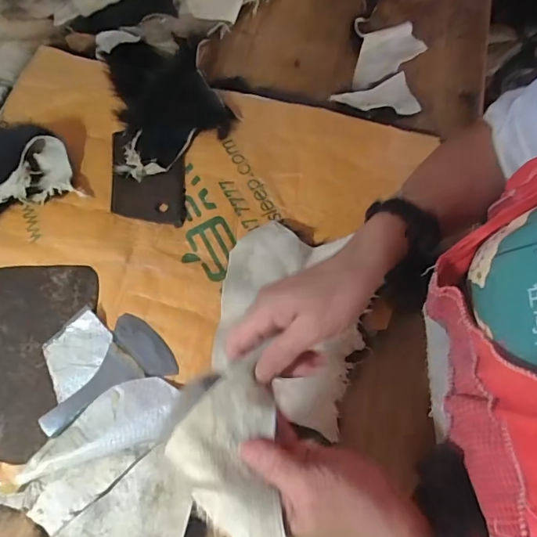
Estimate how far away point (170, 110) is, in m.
0.619
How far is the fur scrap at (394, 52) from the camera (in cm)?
68.7
